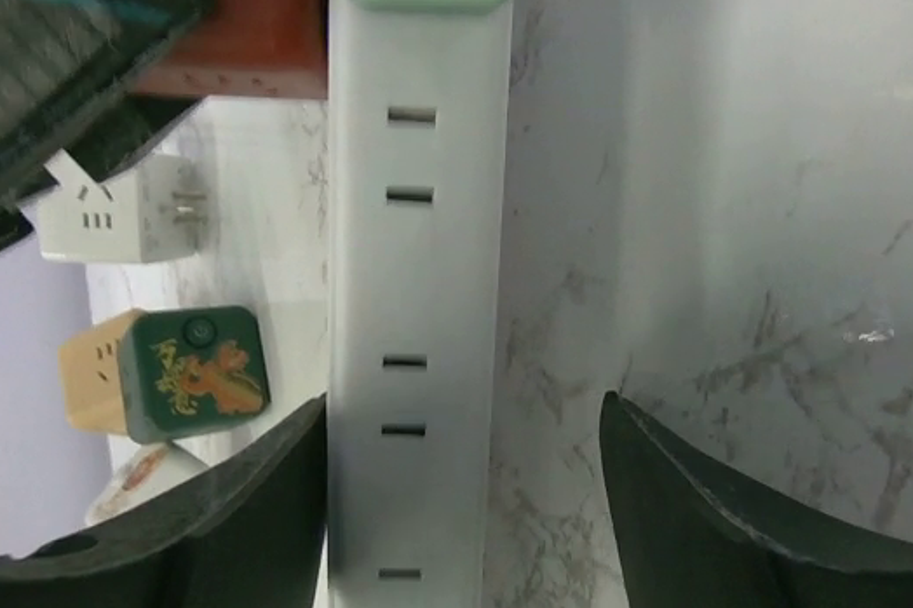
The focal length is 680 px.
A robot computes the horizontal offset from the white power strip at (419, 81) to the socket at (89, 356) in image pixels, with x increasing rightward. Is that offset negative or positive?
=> Negative
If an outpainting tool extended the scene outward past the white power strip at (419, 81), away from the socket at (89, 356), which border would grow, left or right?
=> Right
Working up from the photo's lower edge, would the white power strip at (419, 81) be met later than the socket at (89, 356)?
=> Yes
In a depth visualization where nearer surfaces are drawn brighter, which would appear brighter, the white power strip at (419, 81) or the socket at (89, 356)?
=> The white power strip
